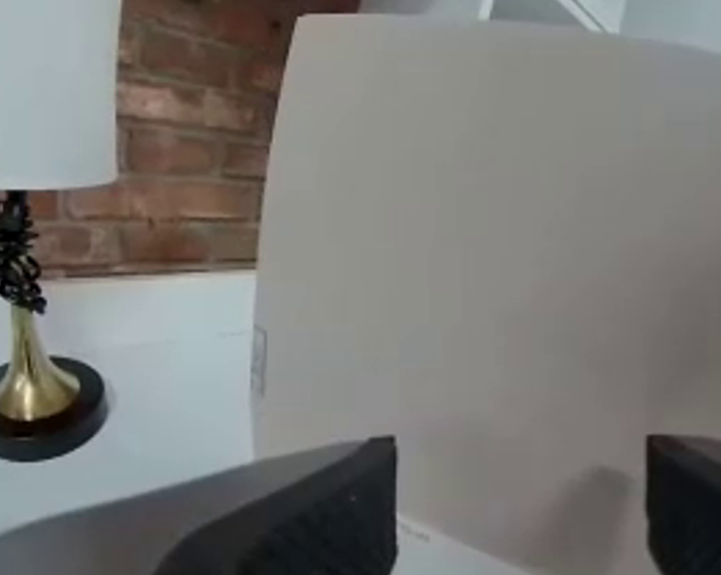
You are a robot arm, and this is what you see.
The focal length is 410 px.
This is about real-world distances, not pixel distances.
distance between the point at (163,342) and the point at (689,493) ... 56.0 cm
the point at (163,342) observed depth ... 53.2 cm
farther from camera (the point at (689,493) vs the point at (227,86)) ... the point at (227,86)
